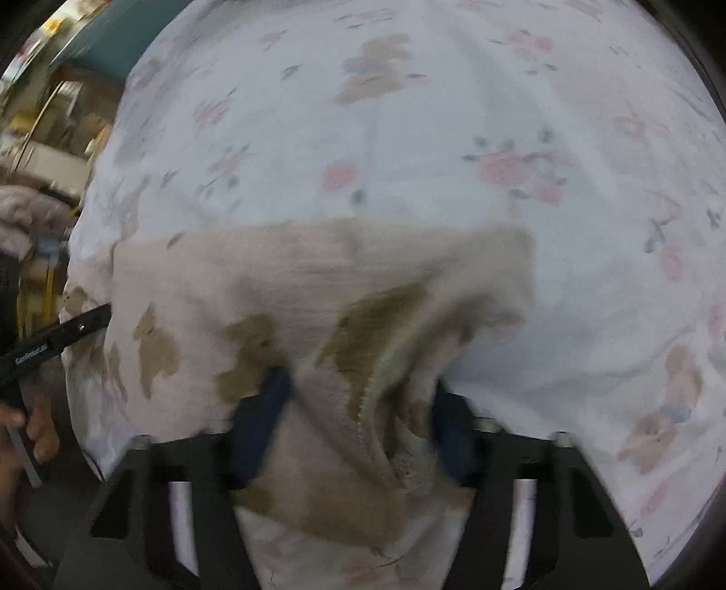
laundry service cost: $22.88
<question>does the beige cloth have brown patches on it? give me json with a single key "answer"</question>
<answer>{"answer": "yes"}</answer>
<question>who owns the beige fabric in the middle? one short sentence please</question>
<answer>i can't tell who owns it from the photo.</answer>
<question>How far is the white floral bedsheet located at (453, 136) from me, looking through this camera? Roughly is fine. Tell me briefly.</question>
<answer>11 centimetres.</answer>
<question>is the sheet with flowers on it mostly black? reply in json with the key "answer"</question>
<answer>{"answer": "no"}</answer>
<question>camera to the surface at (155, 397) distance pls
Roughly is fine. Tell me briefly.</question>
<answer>Roughly 14 centimetres from the viewpoint.</answer>
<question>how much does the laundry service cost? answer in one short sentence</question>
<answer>the laundry service costs $22.88.</answer>
